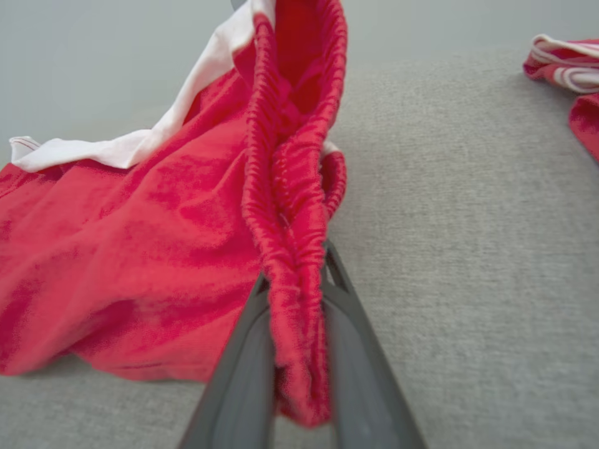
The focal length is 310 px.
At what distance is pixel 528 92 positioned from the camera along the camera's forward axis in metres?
0.177

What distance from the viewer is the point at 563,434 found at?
0.079m

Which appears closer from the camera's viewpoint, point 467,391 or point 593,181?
point 467,391

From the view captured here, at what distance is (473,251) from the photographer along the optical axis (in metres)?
0.118

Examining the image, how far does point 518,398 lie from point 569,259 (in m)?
0.054

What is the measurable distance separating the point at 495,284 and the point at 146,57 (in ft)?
2.367

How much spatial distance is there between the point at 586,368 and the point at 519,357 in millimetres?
17

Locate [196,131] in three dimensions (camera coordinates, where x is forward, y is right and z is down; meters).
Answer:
(0.155, -0.053, -0.048)

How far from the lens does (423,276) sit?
116mm

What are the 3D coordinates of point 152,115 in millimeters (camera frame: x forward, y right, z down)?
(315, -153, -114)

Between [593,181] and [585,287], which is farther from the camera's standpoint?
[593,181]

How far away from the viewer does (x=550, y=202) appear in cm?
12.4

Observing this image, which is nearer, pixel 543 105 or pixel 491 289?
pixel 491 289

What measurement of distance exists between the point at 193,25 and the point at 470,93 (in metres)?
0.547

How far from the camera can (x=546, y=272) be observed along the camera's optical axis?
0.349 feet

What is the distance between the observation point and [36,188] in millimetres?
200

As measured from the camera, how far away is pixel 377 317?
0.111m

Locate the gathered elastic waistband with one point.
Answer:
(292, 187)
